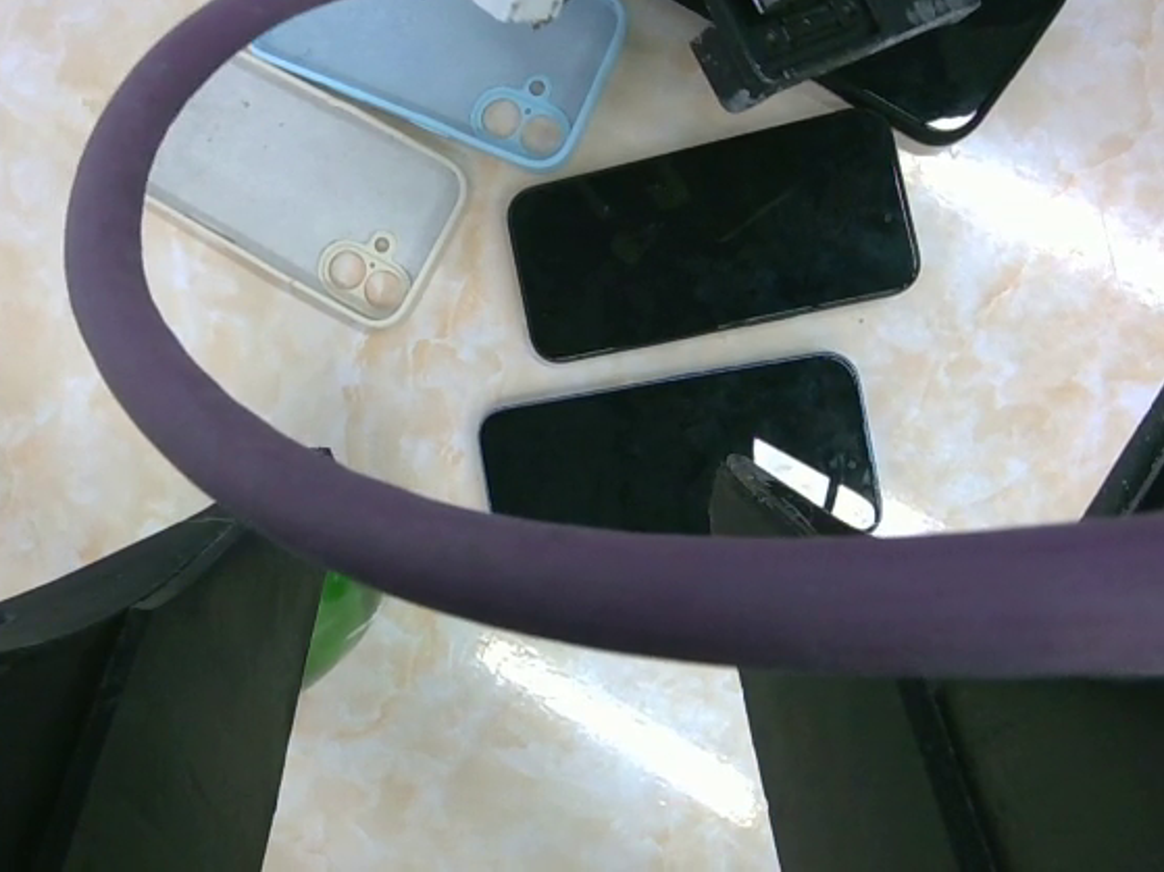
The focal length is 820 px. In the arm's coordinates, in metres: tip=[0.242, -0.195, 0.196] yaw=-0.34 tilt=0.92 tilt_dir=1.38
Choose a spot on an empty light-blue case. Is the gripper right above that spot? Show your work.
Empty light-blue case: at (398, 21)
Going straight down, the gripper lands at: (517, 478)
Offset right in the picture ~ -0.085 m
Offset up in the picture ~ 0.171 m
Picture right, in the arm's axes = (cos(yaw), sin(yaw)) = (cos(-0.34), sin(-0.34)) = (0.943, -0.333)
Picture up, in the arm's axes = (-sin(yaw), cos(yaw)) = (0.333, 0.943)
Move = offset right * picture right + offset up * picture up = -0.085 * (0.943, -0.333) + 0.171 * (0.333, 0.943) = (-0.023, 0.190) m
Target = tip + move = (0.242, -0.195) + (-0.023, 0.190) = (0.219, -0.005) m
Distance to move = sqrt((-0.023)**2 + 0.190**2) = 0.191 m
Lined up (within 0.02 m)? 0.191 >= 0.02, so no
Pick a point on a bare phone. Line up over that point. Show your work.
Bare phone: at (669, 446)
Going straight down, the gripper lands at: (517, 478)
Offset right in the picture ~ 0.023 m
Offset up in the picture ~ -0.003 m
Picture right, in the arm's axes = (cos(yaw), sin(yaw)) = (cos(-0.34), sin(-0.34)) = (0.943, -0.333)
Picture up, in the arm's axes = (-sin(yaw), cos(yaw)) = (0.333, 0.943)
Move = offset right * picture right + offset up * picture up = 0.023 * (0.943, -0.333) + (-0.003) * (0.333, 0.943) = (0.021, -0.010) m
Target = tip + move = (0.242, -0.195) + (0.021, -0.010) = (0.263, -0.205) m
Distance to move = sqrt(0.021**2 + (-0.010)**2) = 0.023 m
Already lined up (within 0.02 m)? 0.023 >= 0.02, so no
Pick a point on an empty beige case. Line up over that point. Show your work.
Empty beige case: at (284, 177)
Going straight down, the gripper lands at: (517, 478)
Offset right in the picture ~ -0.136 m
Offset up in the picture ~ 0.109 m
Picture right, in the arm's axes = (cos(yaw), sin(yaw)) = (cos(-0.34), sin(-0.34)) = (0.943, -0.333)
Picture up, in the arm's axes = (-sin(yaw), cos(yaw)) = (0.333, 0.943)
Move = offset right * picture right + offset up * picture up = -0.136 * (0.943, -0.333) + 0.109 * (0.333, 0.943) = (-0.092, 0.148) m
Target = tip + move = (0.242, -0.195) + (-0.092, 0.148) = (0.150, -0.047) m
Distance to move = sqrt((-0.092)**2 + 0.148**2) = 0.174 m
Already lined up (within 0.02 m)? 0.174 >= 0.02, so no
